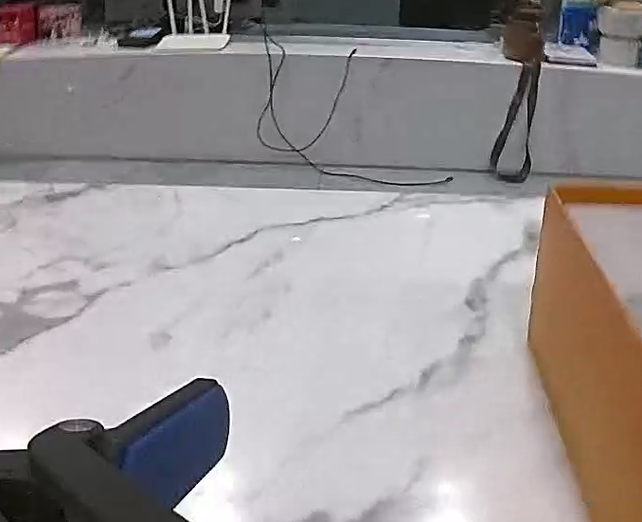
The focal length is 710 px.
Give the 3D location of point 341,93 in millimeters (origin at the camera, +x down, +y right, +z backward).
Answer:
(-427, 47, -1783)

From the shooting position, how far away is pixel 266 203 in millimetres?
694

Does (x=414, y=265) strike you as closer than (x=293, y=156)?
Yes

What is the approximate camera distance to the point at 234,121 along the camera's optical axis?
6.057ft

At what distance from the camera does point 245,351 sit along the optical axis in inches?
18.93

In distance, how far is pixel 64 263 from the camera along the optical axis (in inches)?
23.18

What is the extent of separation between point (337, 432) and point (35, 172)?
172.5cm

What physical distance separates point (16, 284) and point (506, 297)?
399 mm

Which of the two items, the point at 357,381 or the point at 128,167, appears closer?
the point at 357,381

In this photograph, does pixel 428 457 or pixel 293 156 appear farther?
pixel 293 156

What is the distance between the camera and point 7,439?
0.398m

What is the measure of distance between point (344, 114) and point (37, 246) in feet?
4.220

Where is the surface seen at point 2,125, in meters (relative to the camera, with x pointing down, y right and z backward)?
(-0.376, -0.956, -1.921)

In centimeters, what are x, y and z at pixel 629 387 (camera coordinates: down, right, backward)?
(5.6, 13.0, -27.9)

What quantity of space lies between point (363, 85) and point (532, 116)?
1.473ft

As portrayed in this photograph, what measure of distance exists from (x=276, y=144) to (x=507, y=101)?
0.613m

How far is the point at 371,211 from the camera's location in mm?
674

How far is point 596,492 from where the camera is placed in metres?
0.322

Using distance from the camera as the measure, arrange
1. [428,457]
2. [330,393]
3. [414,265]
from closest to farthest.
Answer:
[428,457] → [330,393] → [414,265]

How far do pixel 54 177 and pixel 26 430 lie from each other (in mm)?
1594

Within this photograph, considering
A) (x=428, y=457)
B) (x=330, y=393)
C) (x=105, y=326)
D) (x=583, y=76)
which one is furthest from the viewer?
(x=583, y=76)

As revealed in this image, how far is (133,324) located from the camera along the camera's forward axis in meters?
0.510

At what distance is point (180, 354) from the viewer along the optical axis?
476 mm
